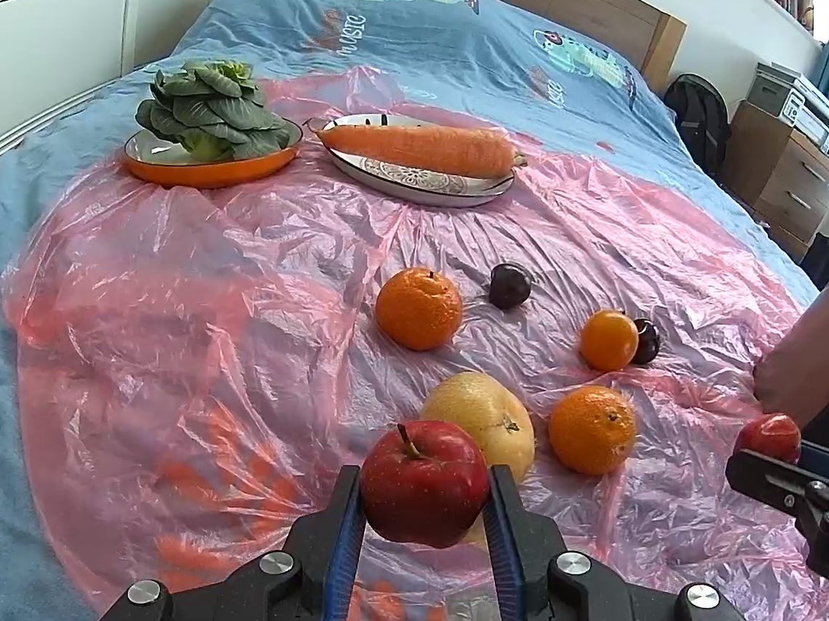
<question>How much is the width of the red apple?</question>
<answer>About 0.031 m.</answer>
<question>which of the pink plastic sheet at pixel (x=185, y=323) and the red apple does the camera see from farther away</question>
<answer>The pink plastic sheet.</answer>
<question>What is the distance between the red apple at pixel (x=424, y=481) and the carrot at pixel (x=418, y=153), measured point to point?</question>
<answer>About 0.341 m.</answer>
